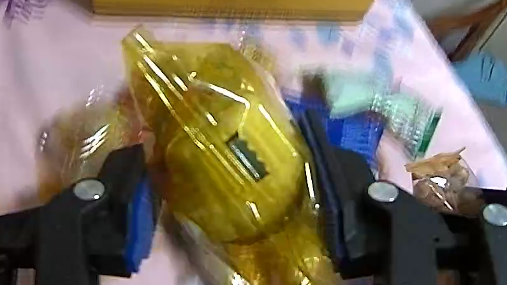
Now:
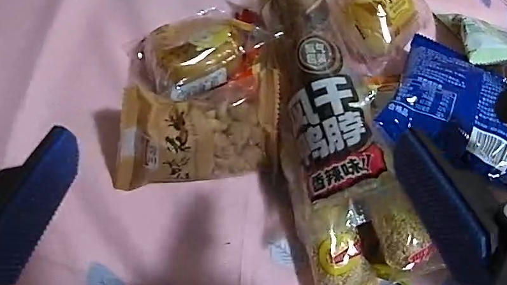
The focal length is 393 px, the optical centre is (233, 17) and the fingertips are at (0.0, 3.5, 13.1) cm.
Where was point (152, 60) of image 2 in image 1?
[56, 139]
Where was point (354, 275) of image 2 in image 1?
out of view
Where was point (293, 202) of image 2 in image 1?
[196, 250]
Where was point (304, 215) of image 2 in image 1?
[206, 259]
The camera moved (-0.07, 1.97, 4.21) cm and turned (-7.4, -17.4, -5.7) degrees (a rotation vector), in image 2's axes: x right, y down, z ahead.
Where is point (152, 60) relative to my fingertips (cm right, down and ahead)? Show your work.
Same point in image 1: (56, 139)
Lens distortion: too large to triangulate
Depth by eye ~ 22.3 cm
Right of the camera = (x - centre x) * depth / focal length = (152 - 233) * 22.3 / 393 = -4.6 cm
Down from the camera = (y - centre y) * depth / focal length = (60 - 17) * 22.3 / 393 = 2.4 cm
From the fingertips = (right, down, depth) - fingertips = (-4.6, 2.4, 22.3) - (0.0, 3.5, 13.1) = (-4.6, -1.1, 9.2) cm
Between the fingers? no
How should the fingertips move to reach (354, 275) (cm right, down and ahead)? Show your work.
Same point in image 1: out of view, so can't triangulate
Depth by eye ~ 16.2 cm
Right of the camera ~ 6.2 cm
Down from the camera ~ 13.2 cm
From the fingertips = (right, down, depth) - fingertips = (6.2, 13.2, 16.2) - (0.0, 3.5, 13.1) = (6.2, 9.7, 3.1) cm
Between the fingers? no
